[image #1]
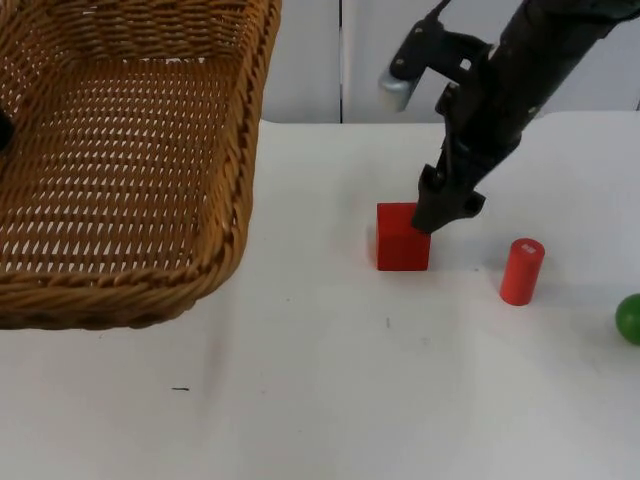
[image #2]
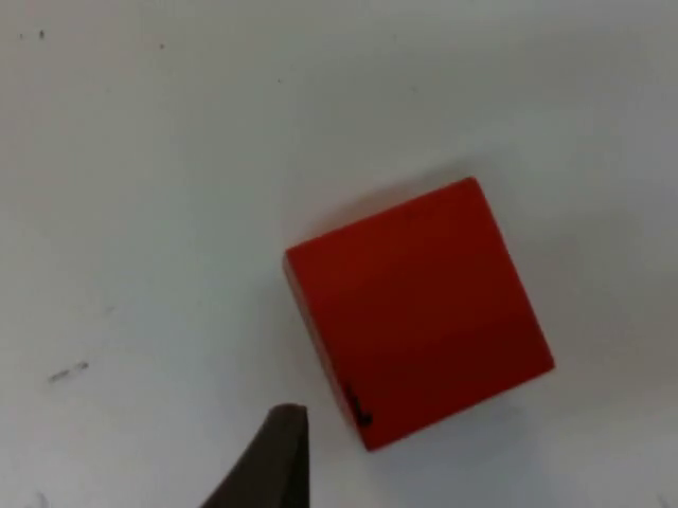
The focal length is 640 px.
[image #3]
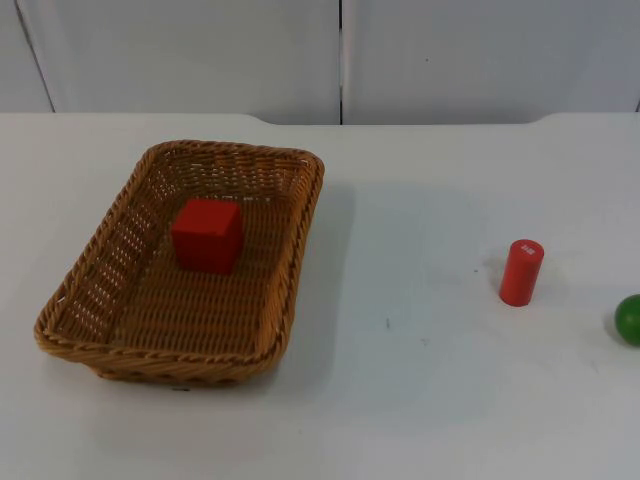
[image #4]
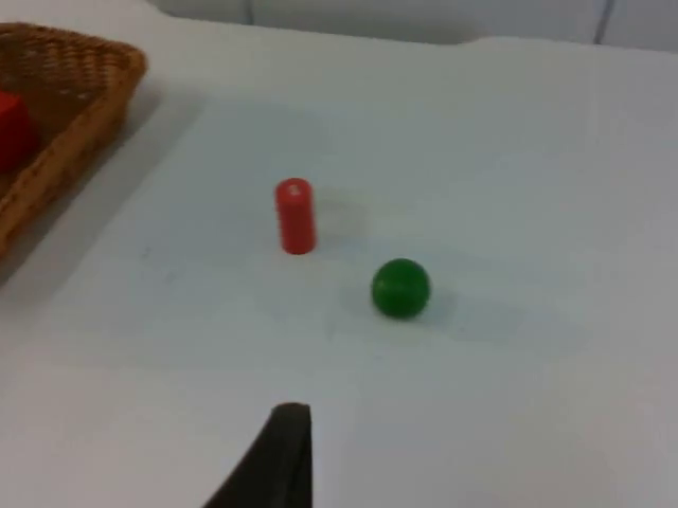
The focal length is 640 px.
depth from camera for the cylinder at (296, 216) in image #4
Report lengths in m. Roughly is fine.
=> 0.49 meters or so.
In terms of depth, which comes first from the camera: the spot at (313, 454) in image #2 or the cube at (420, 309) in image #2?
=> The cube at (420, 309) in image #2 is closer.
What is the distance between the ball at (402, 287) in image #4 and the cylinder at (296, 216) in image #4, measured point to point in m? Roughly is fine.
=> Approximately 0.10 meters.
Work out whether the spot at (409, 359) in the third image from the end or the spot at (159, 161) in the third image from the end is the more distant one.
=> The spot at (159, 161) in the third image from the end sits farther back.
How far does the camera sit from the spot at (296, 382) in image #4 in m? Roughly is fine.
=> 0.45 meters, roughly.
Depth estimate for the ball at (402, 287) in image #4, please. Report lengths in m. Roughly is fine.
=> That's 0.46 meters.
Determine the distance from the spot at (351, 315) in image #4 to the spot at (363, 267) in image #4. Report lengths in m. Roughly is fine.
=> It comes to 0.05 meters.
